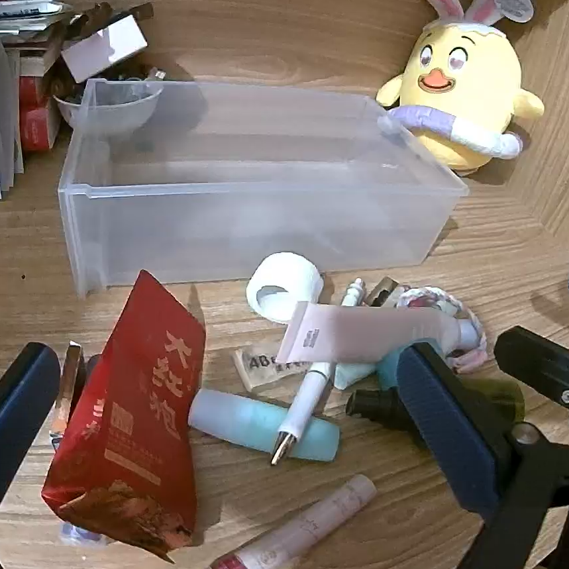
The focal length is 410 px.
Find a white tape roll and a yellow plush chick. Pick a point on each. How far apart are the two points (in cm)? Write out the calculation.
White tape roll: pixel (286, 279), depth ≈ 21.7 cm
Yellow plush chick: pixel (459, 91), depth ≈ 35.1 cm
Gap in the image plane ≈ 26.6 cm
Depth gap = 35.1 − 21.7 = 13.4 cm
Distance = √(gap in the image plane² + depth gap²) = √(26.6² + 13.4²) = 29.8 cm
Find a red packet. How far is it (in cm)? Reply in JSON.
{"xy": [120, 479], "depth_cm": 11.0}
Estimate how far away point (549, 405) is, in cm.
18.9
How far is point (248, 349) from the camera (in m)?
0.205
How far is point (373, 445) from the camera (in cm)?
17.5
